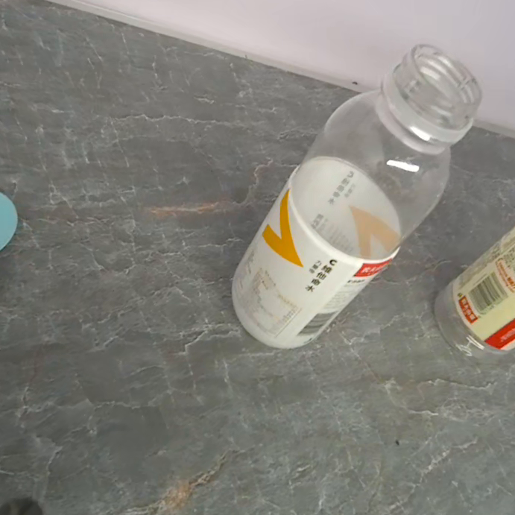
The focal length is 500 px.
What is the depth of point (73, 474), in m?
0.239
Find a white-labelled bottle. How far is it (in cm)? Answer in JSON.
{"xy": [367, 183], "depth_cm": 22.1}
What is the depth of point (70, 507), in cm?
23.2
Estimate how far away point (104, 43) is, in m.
0.411
